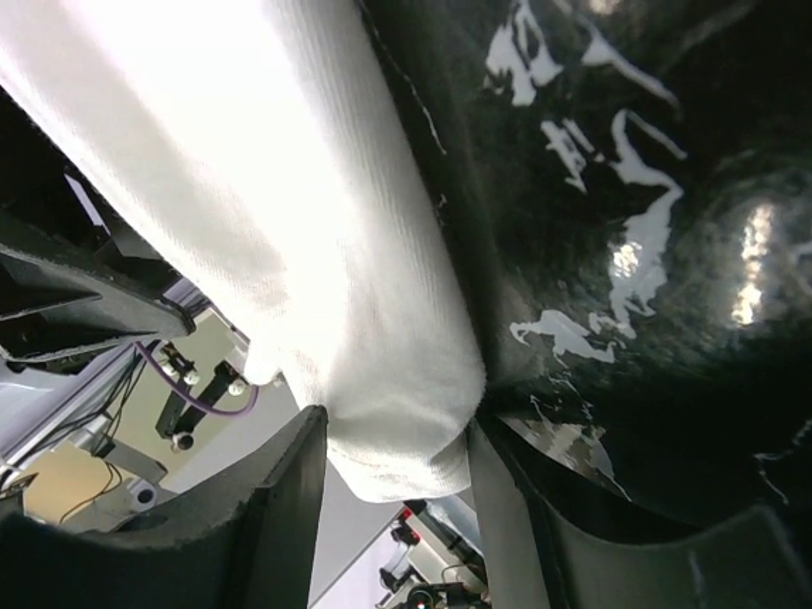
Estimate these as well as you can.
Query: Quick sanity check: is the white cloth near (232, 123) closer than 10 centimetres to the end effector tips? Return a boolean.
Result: True
